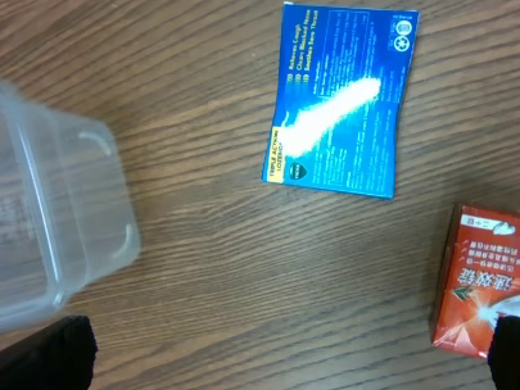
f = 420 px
[request] Is 40 centimetres more than the distance from the fingertips to the blue box seen at (346, 54)?
[reply] Yes
[request] How far to the side of the end effector does the red box seen at (514, 266) lie? In centimetres, please. Spell it out.
[reply] Right thirteen centimetres
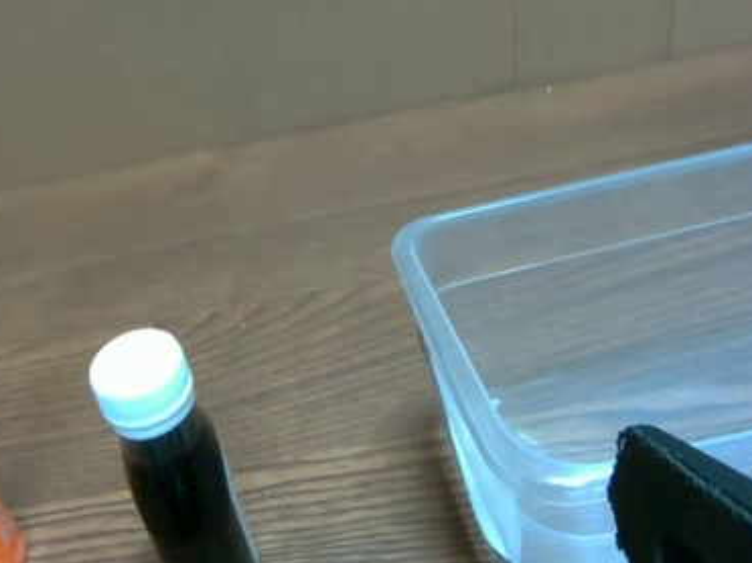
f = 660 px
[request] Is 7.9 centimetres more than the distance from the fingertips to the dark brown bottle seen at (142, 383)?
[reply] No
[request] How far to the side of the end effector does the container seen at (696, 296) lie? In centimetres, please. Spell it out.
[reply] Right twenty-one centimetres
